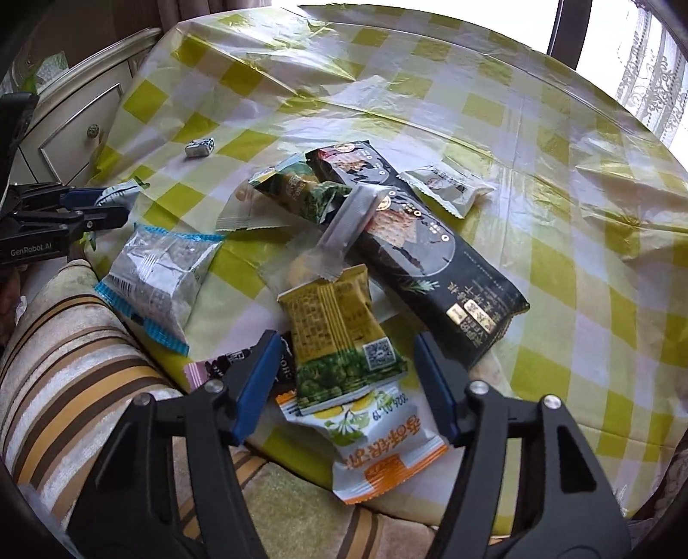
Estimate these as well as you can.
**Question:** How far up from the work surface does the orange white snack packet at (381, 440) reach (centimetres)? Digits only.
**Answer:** 3.2

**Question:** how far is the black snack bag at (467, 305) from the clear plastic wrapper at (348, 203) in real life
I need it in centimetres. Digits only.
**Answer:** 8.6

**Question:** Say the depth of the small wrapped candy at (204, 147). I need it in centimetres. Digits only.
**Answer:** 24.5

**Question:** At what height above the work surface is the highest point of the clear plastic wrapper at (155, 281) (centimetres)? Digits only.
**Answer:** 4.2

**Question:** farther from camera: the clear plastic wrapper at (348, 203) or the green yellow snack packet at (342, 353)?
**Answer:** clear plastic wrapper

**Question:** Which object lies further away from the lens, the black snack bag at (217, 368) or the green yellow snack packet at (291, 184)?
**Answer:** green yellow snack packet

